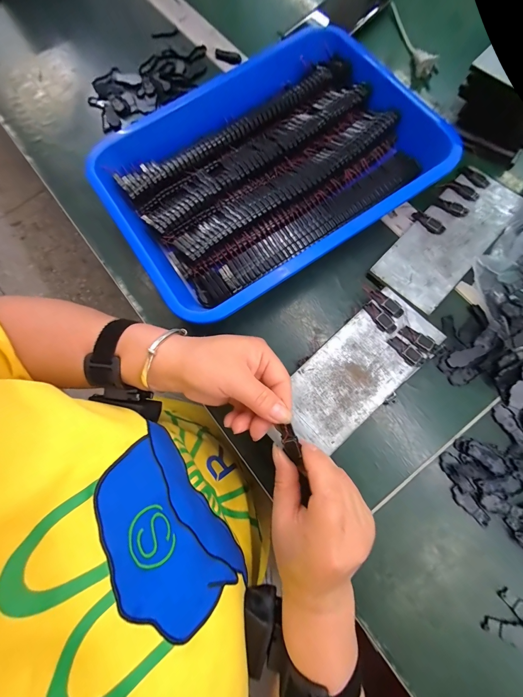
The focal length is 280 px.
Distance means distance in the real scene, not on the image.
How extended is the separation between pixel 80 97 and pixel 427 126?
480mm

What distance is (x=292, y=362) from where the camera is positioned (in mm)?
295

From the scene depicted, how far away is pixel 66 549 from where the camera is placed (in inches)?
6.41

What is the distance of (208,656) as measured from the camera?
187 millimetres

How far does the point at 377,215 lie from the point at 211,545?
1.113ft

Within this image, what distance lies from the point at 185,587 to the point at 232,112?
501 mm

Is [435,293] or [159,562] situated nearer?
[159,562]

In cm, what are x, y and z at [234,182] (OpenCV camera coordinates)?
(-3.1, -19.1, 32.5)

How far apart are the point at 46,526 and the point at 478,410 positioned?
0.366m

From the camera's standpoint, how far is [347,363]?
11.24 inches

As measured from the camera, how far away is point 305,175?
32.0 centimetres

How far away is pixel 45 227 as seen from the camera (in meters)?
1.300

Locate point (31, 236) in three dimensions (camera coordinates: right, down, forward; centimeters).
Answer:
(-107.3, -52.2, 132.0)

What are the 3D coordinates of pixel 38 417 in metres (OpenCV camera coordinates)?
(-0.153, 0.048, 0.194)

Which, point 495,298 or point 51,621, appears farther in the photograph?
point 495,298

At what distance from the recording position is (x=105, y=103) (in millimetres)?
405

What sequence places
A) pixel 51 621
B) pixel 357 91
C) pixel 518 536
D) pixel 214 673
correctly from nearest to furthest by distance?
pixel 51 621, pixel 214 673, pixel 518 536, pixel 357 91

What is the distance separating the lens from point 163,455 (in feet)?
0.765

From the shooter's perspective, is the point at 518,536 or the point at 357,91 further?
the point at 357,91

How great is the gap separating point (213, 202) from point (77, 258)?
1201 millimetres

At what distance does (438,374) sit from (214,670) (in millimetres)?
305

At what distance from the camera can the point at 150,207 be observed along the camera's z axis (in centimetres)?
34.0

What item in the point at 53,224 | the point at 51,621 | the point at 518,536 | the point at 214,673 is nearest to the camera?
the point at 51,621
